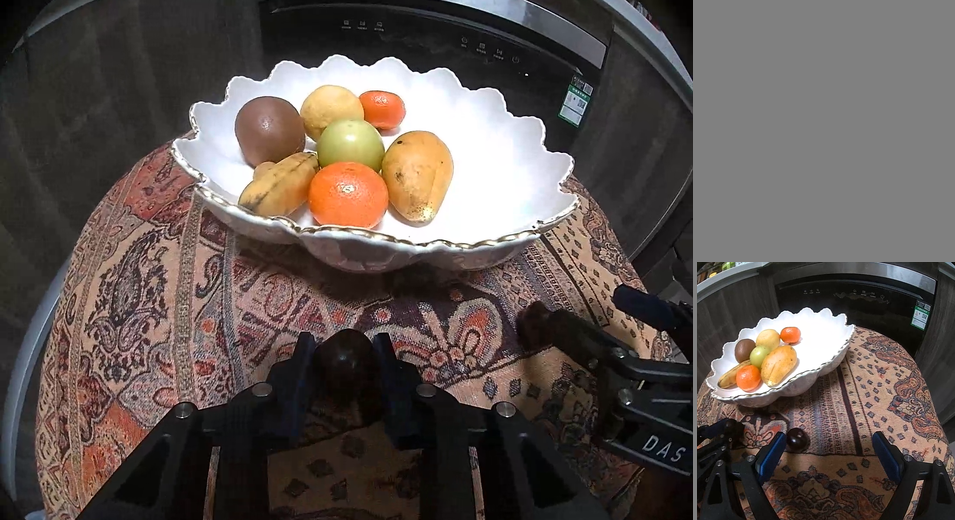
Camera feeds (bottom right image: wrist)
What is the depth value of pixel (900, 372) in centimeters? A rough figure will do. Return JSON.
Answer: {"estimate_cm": 20}
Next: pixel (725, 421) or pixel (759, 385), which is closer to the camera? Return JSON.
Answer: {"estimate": "pixel (725, 421)"}
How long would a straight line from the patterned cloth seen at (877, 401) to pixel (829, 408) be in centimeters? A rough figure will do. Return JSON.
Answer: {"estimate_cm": 7}
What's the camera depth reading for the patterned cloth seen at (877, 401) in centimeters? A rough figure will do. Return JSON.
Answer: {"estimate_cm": 16}
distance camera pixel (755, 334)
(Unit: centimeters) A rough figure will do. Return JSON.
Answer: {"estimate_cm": 26}
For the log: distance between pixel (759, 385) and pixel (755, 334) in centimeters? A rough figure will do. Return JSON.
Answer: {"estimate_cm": 17}
